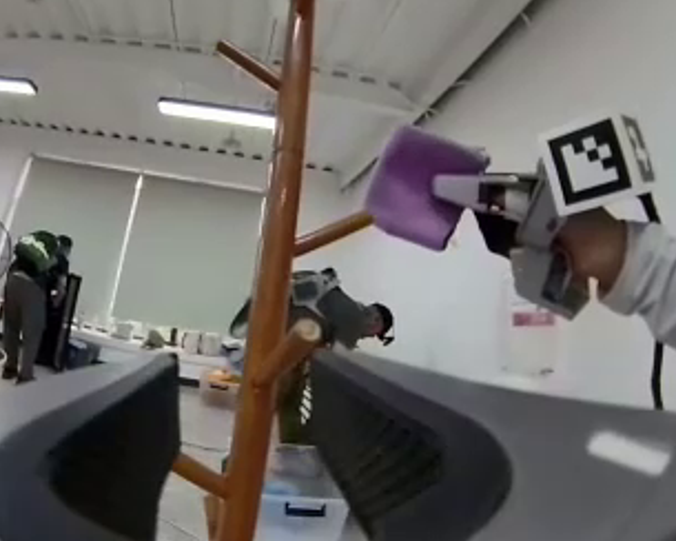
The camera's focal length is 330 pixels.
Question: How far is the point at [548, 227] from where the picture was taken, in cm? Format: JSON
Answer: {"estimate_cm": 25.1}

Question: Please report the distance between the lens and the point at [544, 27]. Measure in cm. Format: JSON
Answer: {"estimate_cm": 150.0}

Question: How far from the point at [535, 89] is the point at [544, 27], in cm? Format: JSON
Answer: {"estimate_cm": 36.4}

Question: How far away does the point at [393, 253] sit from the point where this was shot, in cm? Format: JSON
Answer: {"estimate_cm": 300.4}

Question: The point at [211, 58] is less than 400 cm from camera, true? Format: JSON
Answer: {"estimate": true}

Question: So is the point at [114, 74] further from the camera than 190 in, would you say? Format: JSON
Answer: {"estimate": false}

